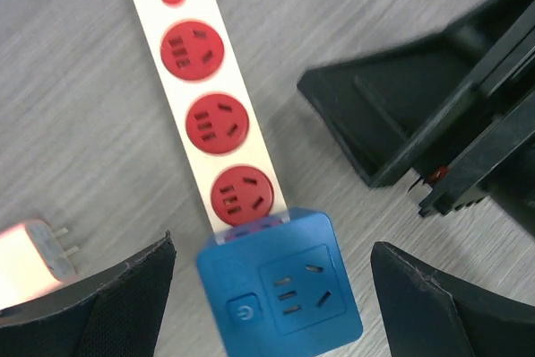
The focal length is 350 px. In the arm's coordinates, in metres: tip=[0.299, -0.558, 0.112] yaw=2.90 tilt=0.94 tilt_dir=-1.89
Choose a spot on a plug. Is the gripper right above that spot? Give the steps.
Plug: at (276, 283)
Where the gripper would land: (276, 247)
Gap right in the image ~ 0.000 m
Gap up in the image ~ -0.014 m
Image right, in the arm's axes = (cos(yaw), sin(yaw)) = (cos(2.90), sin(2.90)) = (-0.971, 0.239)
Image up, in the arm's axes = (-sin(yaw), cos(yaw)) = (-0.239, -0.971)
Move = gap right * image right + gap up * image up = 0.000 * (-0.971, 0.239) + (-0.014) * (-0.239, -0.971) = (0.003, 0.014) m
New position = tip + move = (0.299, -0.558) + (0.003, 0.014) = (0.302, -0.544) m
Length of the move = sqrt(0.003**2 + 0.014**2) = 0.014 m
Lined up (within 0.02 m)? 0.014 < 0.02, so yes
